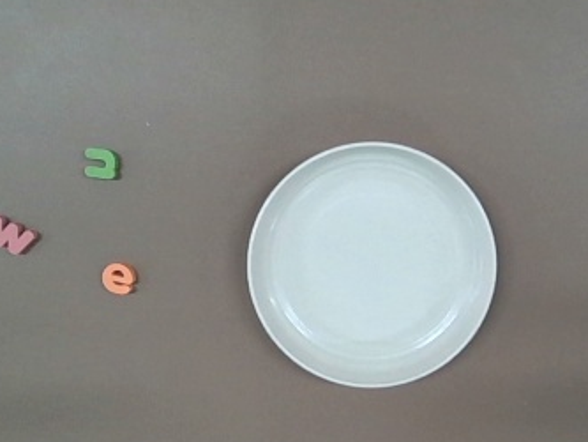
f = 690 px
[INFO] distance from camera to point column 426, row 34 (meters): 0.540
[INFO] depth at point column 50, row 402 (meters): 0.606
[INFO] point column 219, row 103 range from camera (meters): 0.562
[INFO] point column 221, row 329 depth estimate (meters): 0.583
